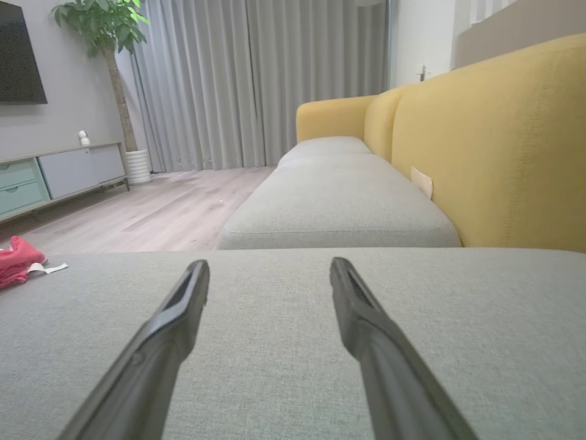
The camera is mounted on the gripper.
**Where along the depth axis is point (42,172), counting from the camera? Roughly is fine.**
2.1 m

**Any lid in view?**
nope

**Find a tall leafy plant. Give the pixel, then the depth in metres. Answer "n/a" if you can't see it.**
(100,25), 2.9 m

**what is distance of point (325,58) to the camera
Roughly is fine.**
3.6 m

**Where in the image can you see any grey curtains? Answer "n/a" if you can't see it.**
(253,80)

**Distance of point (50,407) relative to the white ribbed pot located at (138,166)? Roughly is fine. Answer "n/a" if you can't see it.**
3.6 m

